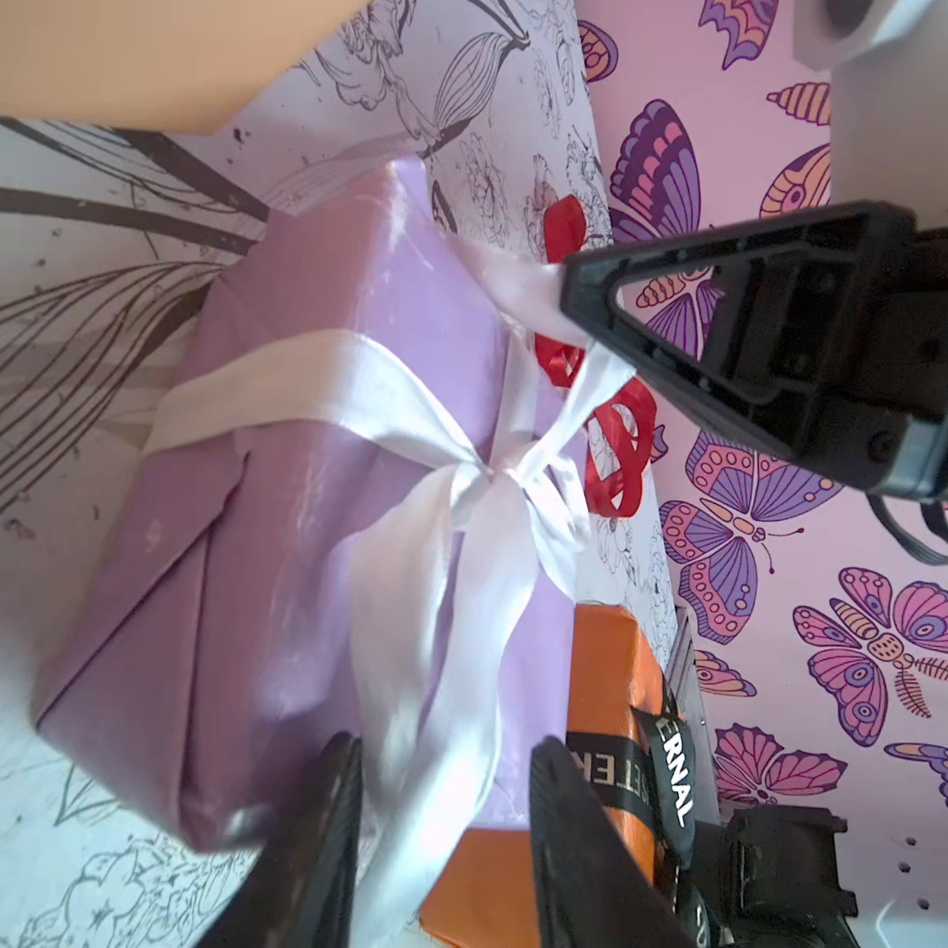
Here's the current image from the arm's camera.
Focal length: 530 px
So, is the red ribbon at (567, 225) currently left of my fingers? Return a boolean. False
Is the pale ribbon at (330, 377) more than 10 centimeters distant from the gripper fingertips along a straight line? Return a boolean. False
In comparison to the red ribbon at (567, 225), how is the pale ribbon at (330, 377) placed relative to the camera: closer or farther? closer
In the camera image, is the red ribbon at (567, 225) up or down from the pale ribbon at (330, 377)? up
